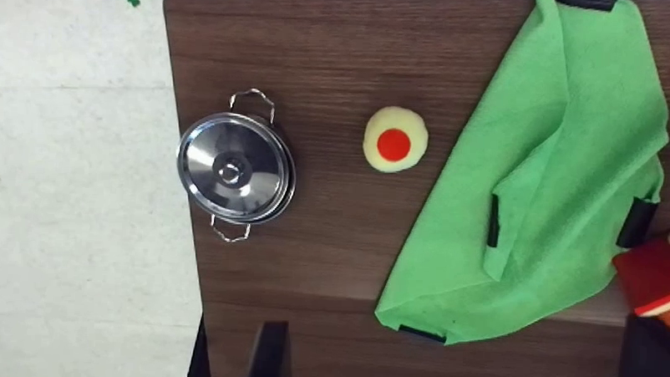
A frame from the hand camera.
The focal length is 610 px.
(1) To centre the green towel at 561,140 in the frame, would a left or right pan of the camera help?
Solution: right
(2) To centre the green towel at 561,140, which direction would be counterproductive to pan, right or left?
Solution: left
(3) Would the green towel at 561,140 fit inside a box that only just holds the yellow egg-like toy at 394,136?
Solution: no
(4) Suppose you set the steel pot at 235,157 and the yellow egg-like toy at 394,136 one over the other. Which one could fully conceal the other beneath it, the steel pot at 235,157 or the yellow egg-like toy at 394,136?
Solution: the steel pot
